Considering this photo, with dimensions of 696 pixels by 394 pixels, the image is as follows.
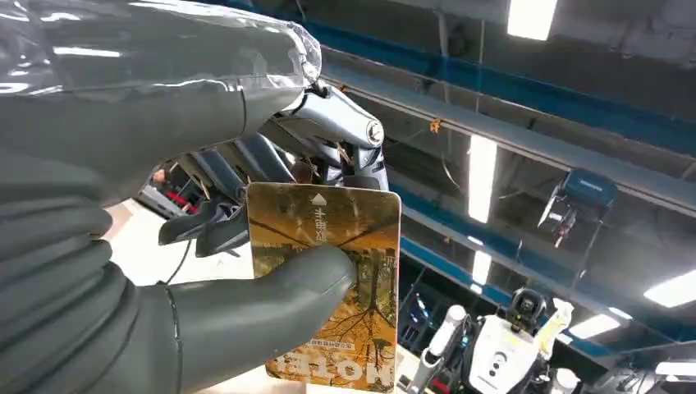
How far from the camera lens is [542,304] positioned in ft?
6.325

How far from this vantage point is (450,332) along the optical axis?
1.930 meters
